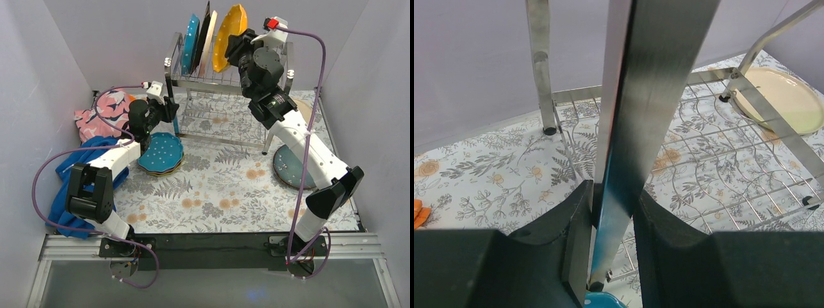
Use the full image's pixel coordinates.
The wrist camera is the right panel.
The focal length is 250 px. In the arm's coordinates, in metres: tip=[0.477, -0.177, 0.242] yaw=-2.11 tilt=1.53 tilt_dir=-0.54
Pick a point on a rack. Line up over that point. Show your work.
Rack: pixel (635, 123)
Where the gripper would land: (591, 273)
Error right in the image: about -0.002 m
Error up in the image: about -0.029 m (as if seen from straight overhead; perspective puts the point's pixel above the landing spot)
Image right, in the arm's axes = (cos(yaw), sin(yaw)) = (cos(-2.11), sin(-2.11)) = (-0.513, -0.858)
Image up, in the arm's axes = (-sin(yaw), cos(yaw)) = (0.858, -0.513)
Move = error right * image right + error up * image up = -0.002 * (-0.513, -0.858) + (-0.029) * (0.858, -0.513) = (-0.024, 0.017) m
New position = tip + move = (0.477, -0.177) + (-0.024, 0.017) = (0.453, -0.160) m
Distance to move = sqrt((-0.024)^2 + 0.017^2) = 0.029 m
Already lined up (within 0.02 m)? 0.029 >= 0.02, so no
